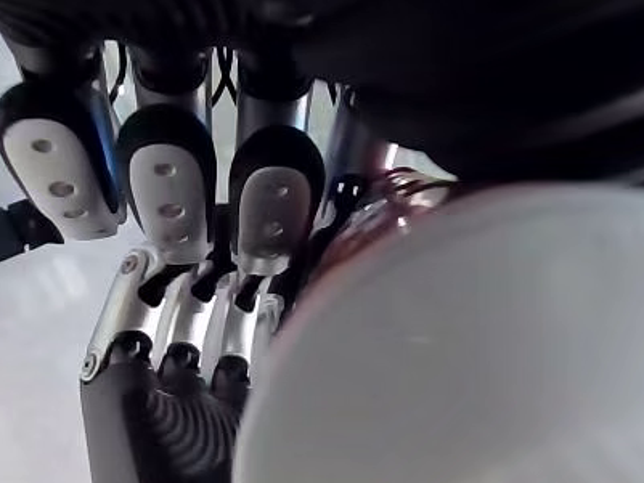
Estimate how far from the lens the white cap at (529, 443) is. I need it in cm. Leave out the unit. 6.9
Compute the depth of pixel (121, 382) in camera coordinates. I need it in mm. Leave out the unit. 114
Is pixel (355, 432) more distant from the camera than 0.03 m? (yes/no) yes
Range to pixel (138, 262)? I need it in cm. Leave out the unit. 14.0
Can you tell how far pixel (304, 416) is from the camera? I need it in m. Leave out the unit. 0.068
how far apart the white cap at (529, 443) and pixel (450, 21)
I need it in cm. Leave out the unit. 5.6
